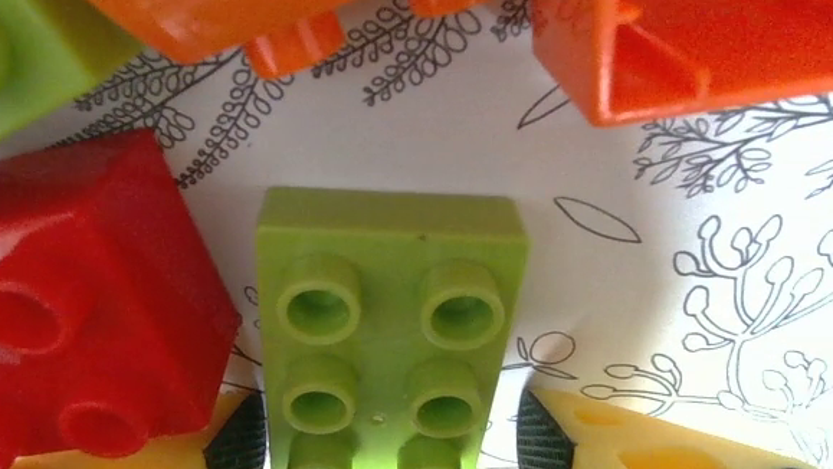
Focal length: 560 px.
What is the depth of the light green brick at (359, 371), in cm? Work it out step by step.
Real size ~ 3.1 cm
Edge pixels: (265, 371), (499, 371)
Size in pixels = 499 - 265 = 234 px
Depth = focal length * real size / size in pixels = 560 * 3.1 / 234 = 7.4 cm
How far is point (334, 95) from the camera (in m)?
0.064
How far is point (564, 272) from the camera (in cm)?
7.7
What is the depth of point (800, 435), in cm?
9.6
